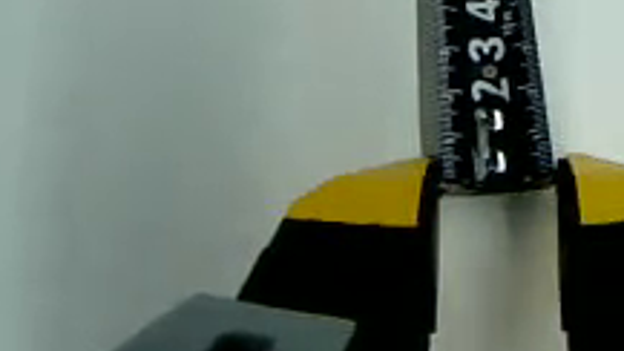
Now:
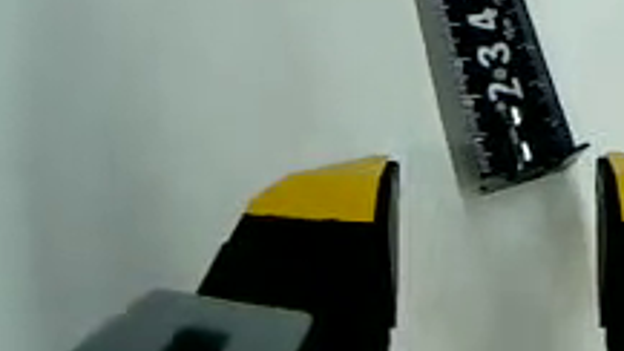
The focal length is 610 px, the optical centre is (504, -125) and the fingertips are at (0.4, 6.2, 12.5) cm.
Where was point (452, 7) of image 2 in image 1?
out of view
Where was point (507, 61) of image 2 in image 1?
[499, 59]
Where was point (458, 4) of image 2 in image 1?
out of view
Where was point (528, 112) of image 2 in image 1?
[512, 118]
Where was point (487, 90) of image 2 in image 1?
[471, 87]
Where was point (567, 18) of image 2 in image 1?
[578, 20]
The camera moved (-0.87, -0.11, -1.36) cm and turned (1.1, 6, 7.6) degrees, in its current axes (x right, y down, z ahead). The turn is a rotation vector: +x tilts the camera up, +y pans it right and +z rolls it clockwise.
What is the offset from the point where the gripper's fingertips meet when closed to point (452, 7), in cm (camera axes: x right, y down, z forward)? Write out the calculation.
Match in image 1: out of view, so can't triangulate
Estimated depth ≈ 15.3 cm
Right of the camera = (x − centre x) × depth / focal length = (452 − 504) × 15.3 / 610 = -1.3 cm
Down from the camera = (y − centre y) × depth / focal length = (7 − (-125)) × 15.3 / 610 = 3.3 cm
Offset = (right, down, depth) − fingertips = (-1.3, 3.3, 15.3) − (0.4, 6.2, 12.5) = (-1.7, -2.9, 2.8) cm
Between the fingers? no
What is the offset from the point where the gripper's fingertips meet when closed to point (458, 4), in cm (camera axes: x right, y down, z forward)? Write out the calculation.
Match in image 1: out of view, so can't triangulate
Estimated depth ≈ 15.3 cm
Right of the camera = (x − centre x) × depth / focal length = (458 − 504) × 15.3 / 610 = -1.2 cm
Down from the camera = (y − centre y) × depth / focal length = (4 − (-125)) × 15.3 / 610 = 3.2 cm
Offset = (right, down, depth) − fingertips = (-1.2, 3.2, 15.3) − (0.4, 6.2, 12.5) = (-1.6, -3.0, 2.8) cm
Between the fingers? no
